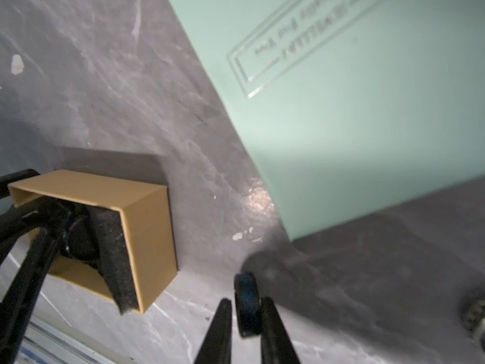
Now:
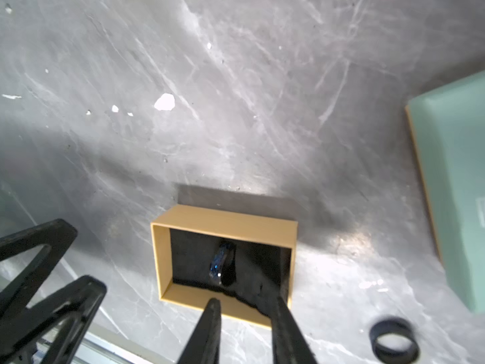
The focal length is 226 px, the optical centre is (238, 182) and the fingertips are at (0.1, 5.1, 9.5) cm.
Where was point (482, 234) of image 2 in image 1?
[249, 111]
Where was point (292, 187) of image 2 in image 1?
[136, 128]
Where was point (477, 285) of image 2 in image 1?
[277, 201]
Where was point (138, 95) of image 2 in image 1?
out of view
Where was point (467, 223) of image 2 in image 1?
[227, 100]
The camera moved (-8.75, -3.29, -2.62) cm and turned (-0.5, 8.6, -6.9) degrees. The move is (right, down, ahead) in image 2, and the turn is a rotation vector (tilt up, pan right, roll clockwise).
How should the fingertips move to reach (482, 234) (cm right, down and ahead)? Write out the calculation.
In image 1: (249, 111)
Lens distortion: small
Without the rotation = (249, 111) rotated by (0.5, -8.6, 6.9) degrees = (224, 109)
Disparity in x = 224 − 482 = -258 px
Pixels from centre = 224 − 238 = -14 px
Depth = (focal length × move right − pixels from centre × move ahead) ÷ disparity = (226 × (-8.75) − (-14) × (-2.62)) ÷ (-258) = (-1977.5 − 36.68) ÷ (-258) = -2014.18 ÷ (-258) = 7.8 cm
Right of the camera = (x − centre x) × depth ÷ focal length = (482 − 238) × 7.8 ÷ 226 = 8.4 cm
Down from the camera = (y − centre y) × depth ÷ focal length = (234 − 182) × 7.8 ÷ 226 = 1.8 cm
From the fingertips = (right, down, depth) − fingertips = (8.4, 1.8, 7.8) − (0.1, 5.1, 9.5) = (8.3, -3.3, -1.7) cm
Would the fingertips close on that exact spot? no
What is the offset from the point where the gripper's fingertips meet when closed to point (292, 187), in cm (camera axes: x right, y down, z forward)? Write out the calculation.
In image 1: (136, 128)
Lens distortion: small
Without the rotation = (136, 128) rotated by (0.5, -8.6, 6.9) degrees = (100, 106)
Disparity in x = 100 − 292 = -192 px
Pixels from centre = 100 − 238 = -138 px
Depth = (focal length × move right − pixels from centre × move ahead) ÷ disparity = (226 × (-8.75) − (-138) × (-2.62)) ÷ (-192) = (-1977.5 − 361.56) ÷ (-192) = -2339.06 ÷ (-192) = 12.2 cm
Right of the camera = (x − centre x) × depth ÷ focal length = (292 − 238) × 12.2 ÷ 226 = 2.9 cm
Down from the camera = (y − centre y) × depth ÷ focal length = (187 − 182) × 12.2 ÷ 226 = 0.3 cm
From the fingertips = (right, down, depth) − fingertips = (2.9, 0.3, 12.2) − (0.1, 5.1, 9.5) = (2.8, -4.8, 2.7) cm
Would the fingertips close on that exact spot? no
